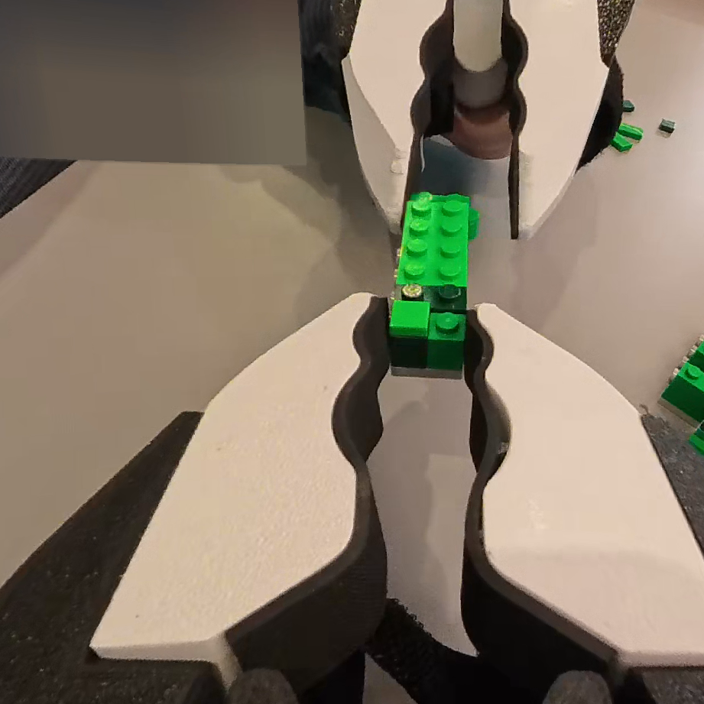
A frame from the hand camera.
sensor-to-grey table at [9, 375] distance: 20.0 centimetres
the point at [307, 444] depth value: 8.9 centimetres
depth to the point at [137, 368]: 20.5 centimetres
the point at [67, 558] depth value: 7.6 centimetres
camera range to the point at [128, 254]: 23.8 centimetres
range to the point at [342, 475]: 8.4 centimetres
